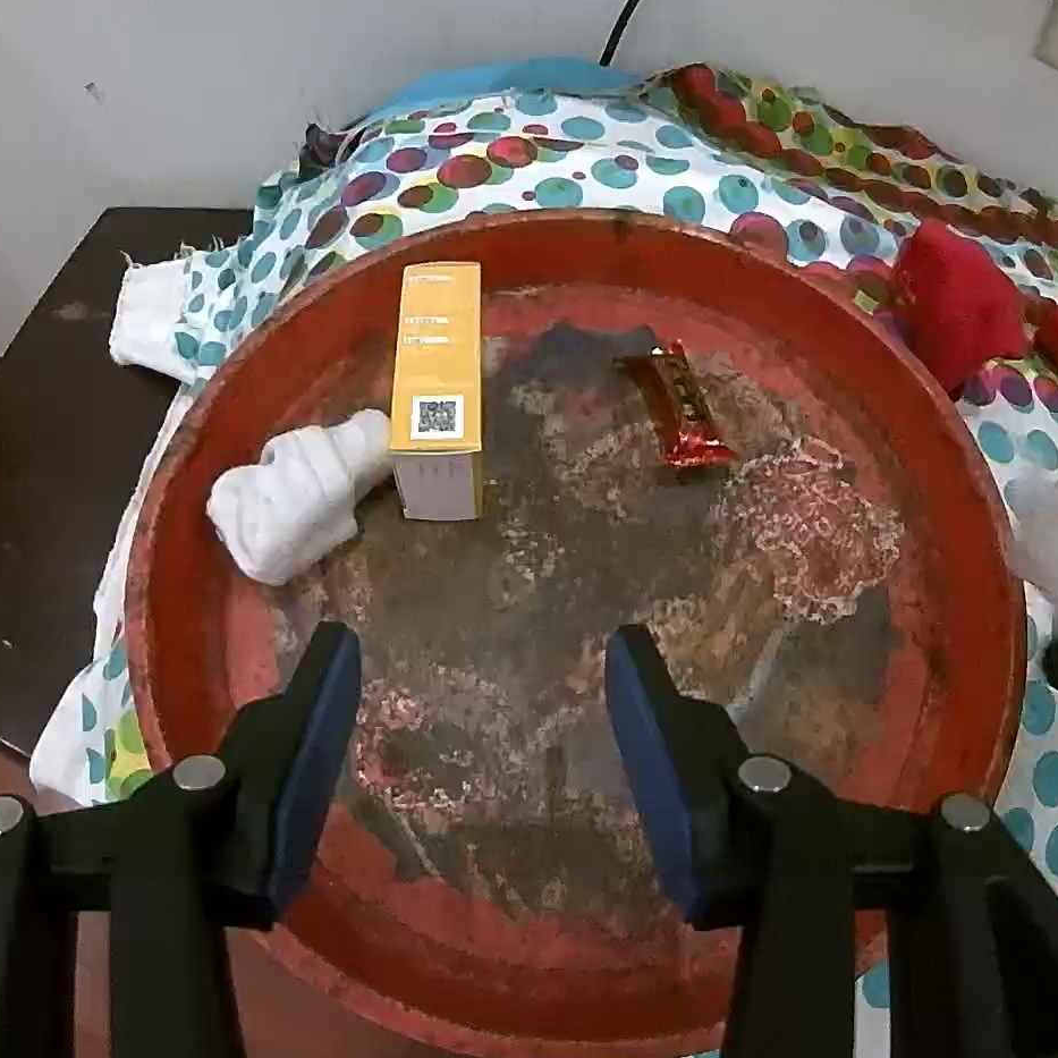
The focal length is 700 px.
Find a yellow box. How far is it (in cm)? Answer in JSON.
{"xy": [439, 363], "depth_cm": 23.9}
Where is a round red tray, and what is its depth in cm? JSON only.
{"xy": [176, 465], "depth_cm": 23.7}
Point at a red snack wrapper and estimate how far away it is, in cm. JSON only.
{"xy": [680, 408], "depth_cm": 26.5}
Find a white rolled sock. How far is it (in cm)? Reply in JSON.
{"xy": [306, 499], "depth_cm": 22.6}
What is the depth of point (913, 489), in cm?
25.6
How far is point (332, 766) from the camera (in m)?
0.094
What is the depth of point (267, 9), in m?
0.415
